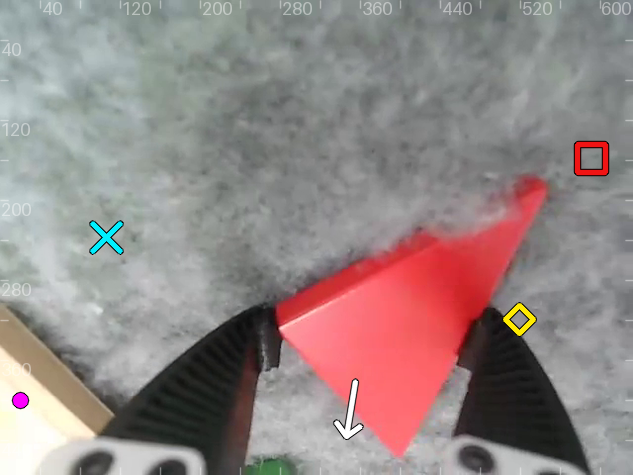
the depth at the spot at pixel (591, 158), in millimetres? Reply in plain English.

About 90 mm.

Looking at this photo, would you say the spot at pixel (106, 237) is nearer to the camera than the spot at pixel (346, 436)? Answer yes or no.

Yes.

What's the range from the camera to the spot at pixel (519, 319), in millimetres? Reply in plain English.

Estimated at 112 mm.

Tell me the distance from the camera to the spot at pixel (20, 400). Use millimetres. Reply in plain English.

Maybe 118 mm.

